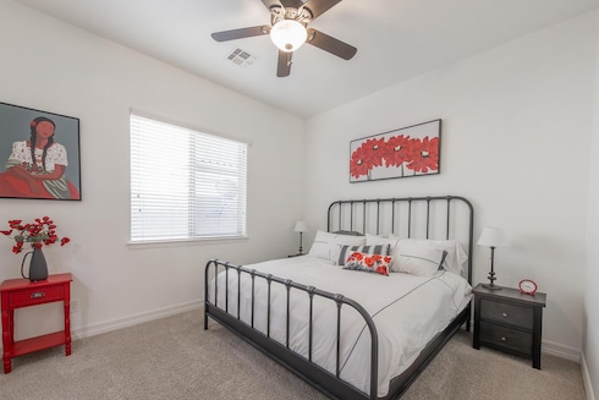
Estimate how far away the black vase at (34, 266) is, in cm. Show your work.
Opposite edges: (34, 246), (34, 282)
Real span ≈ 28.3 cm
Span in the image = 282 − 246 = 36 px
Focal length ≈ 270 px
Depth = focal length × real span ÷ span in the image = 270 × 28.3 ÷ 36 = 212.2 cm
